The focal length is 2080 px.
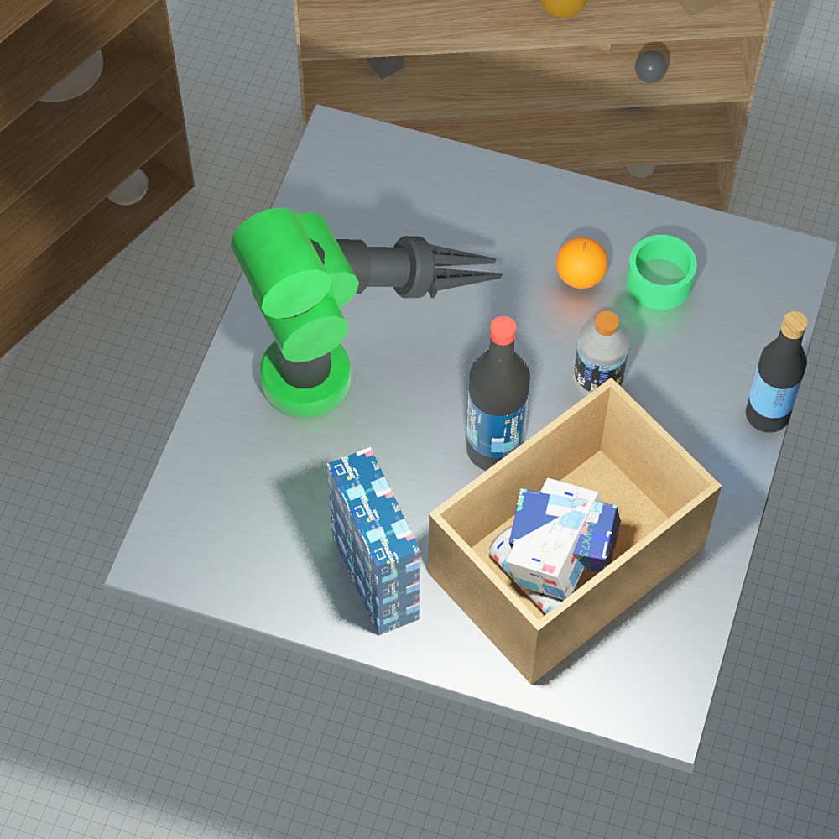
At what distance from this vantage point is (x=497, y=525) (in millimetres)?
2699

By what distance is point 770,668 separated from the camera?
3.46 meters

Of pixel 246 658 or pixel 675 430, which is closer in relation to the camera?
pixel 675 430

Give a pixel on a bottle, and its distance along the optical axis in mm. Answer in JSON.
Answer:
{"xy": [779, 377], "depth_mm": 2657}

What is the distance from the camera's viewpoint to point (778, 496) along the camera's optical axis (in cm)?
362.0

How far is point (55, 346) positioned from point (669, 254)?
1.33 meters

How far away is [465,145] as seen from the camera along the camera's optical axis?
301.1 cm

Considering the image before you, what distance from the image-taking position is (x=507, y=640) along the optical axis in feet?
8.44

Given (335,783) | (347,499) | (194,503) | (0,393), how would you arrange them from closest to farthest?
(347,499) → (194,503) → (335,783) → (0,393)

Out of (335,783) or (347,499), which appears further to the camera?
(335,783)

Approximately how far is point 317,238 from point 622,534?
0.55m

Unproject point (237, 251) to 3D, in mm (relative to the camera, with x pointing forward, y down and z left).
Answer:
(2552, -206, 224)

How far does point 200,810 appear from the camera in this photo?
131.41 inches

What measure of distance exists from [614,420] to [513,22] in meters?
1.04

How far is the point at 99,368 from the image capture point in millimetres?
3743

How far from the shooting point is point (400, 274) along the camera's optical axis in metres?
2.69

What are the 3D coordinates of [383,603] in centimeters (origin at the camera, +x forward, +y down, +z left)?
(255.4, 22.6, 4.4)

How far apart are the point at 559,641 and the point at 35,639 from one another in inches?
48.98
